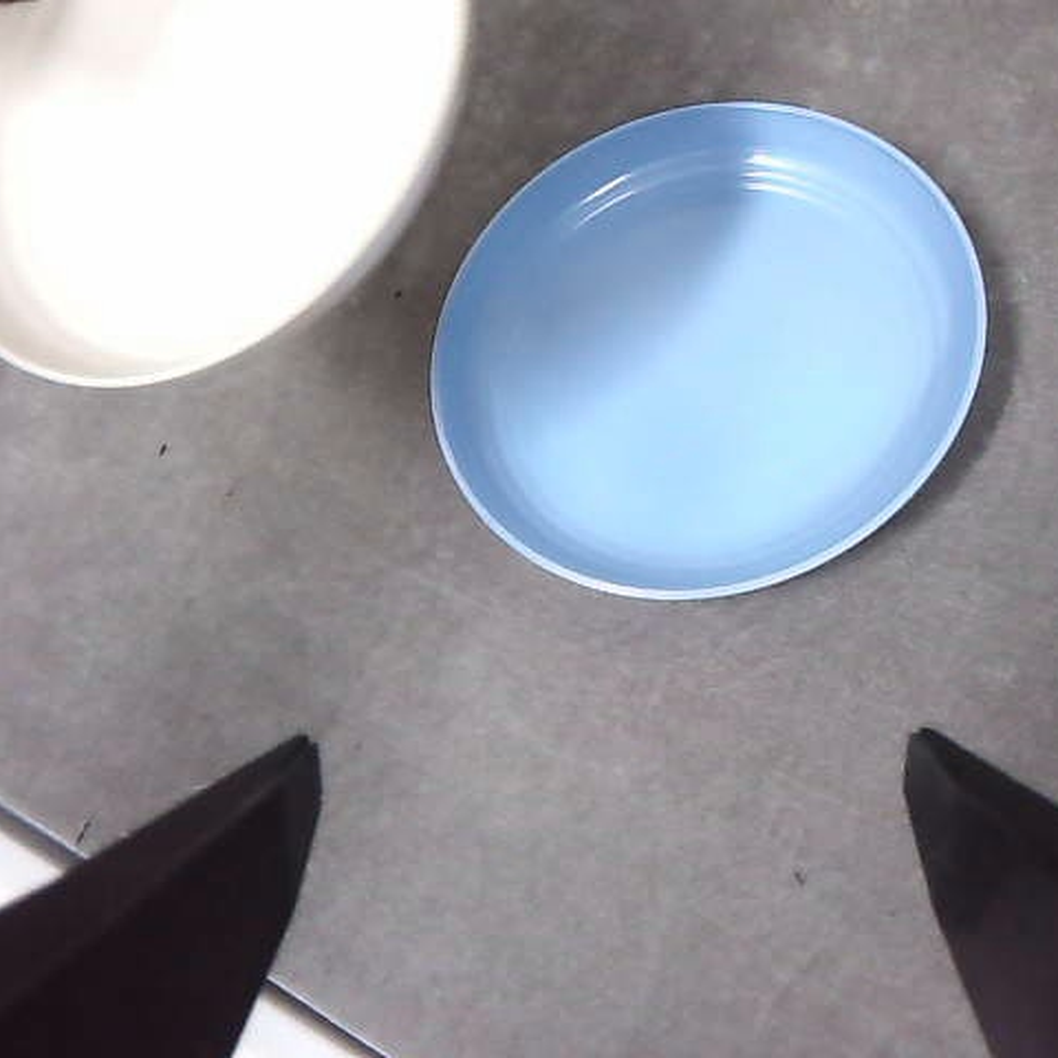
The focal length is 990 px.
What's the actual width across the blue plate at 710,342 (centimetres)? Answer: About 19.8 cm
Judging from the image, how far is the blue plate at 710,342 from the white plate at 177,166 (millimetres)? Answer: About 200 mm
